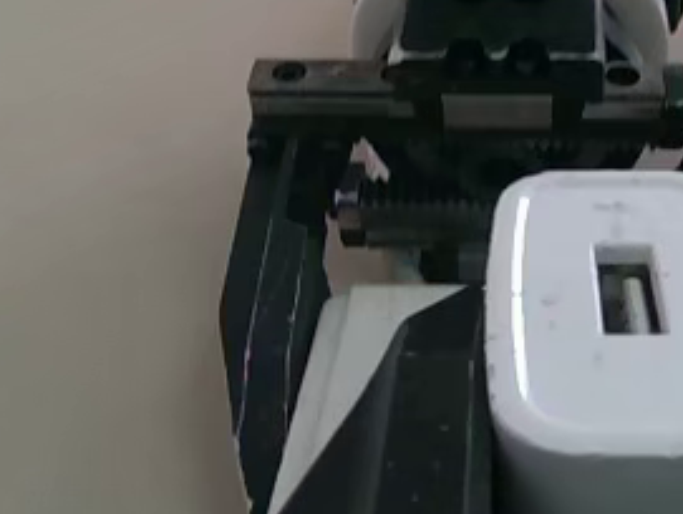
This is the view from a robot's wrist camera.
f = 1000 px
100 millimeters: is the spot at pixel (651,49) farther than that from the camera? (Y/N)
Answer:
Y
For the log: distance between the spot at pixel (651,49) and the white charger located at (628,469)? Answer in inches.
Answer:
5.4 inches
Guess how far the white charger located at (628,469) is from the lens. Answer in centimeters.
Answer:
6.5 centimeters
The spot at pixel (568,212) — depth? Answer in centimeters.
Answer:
8.6 centimeters
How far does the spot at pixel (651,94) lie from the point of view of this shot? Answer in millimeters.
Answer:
163 millimeters
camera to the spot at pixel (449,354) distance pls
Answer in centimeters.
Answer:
8.1 centimeters
